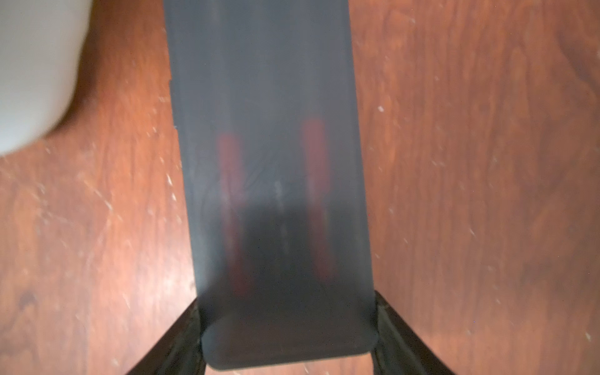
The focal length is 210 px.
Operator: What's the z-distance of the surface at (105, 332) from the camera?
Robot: It's roughly 10.6 cm from the lens.
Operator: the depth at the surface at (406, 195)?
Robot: I'd estimate 10.6 cm.
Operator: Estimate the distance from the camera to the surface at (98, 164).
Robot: About 10.0 cm.
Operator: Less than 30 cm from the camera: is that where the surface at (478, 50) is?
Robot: yes
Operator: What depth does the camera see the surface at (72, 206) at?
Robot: It's roughly 10.2 cm from the lens.
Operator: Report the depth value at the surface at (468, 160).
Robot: About 10.6 cm from the camera.
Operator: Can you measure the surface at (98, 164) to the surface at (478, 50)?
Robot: Around 19.2 cm.
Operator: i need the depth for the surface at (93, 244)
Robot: Close to 10.3 cm.
